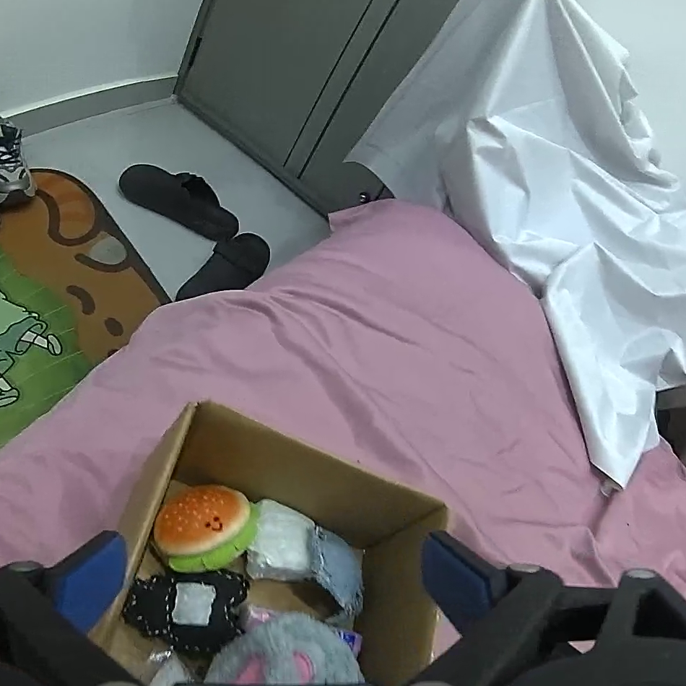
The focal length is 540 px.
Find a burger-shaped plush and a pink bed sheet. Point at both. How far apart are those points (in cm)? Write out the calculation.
Burger-shaped plush: at (203, 526), depth ≈ 27.5 cm
Pink bed sheet: at (396, 350), depth ≈ 45.2 cm
Gap across the image ≈ 18.0 cm
Depth gap = 45.2 − 27.5 = 17.7 cm
Straight-line distance = √(gap across the image² + depth gap²) = √(18.0² + 17.7²) = 25.2 cm
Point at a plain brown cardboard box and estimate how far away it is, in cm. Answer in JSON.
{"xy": [211, 445], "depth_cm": 28.5}
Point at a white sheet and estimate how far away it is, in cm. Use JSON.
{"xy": [516, 128], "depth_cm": 54.2}
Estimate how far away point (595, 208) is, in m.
0.625
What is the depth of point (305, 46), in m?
1.045
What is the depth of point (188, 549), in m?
0.269
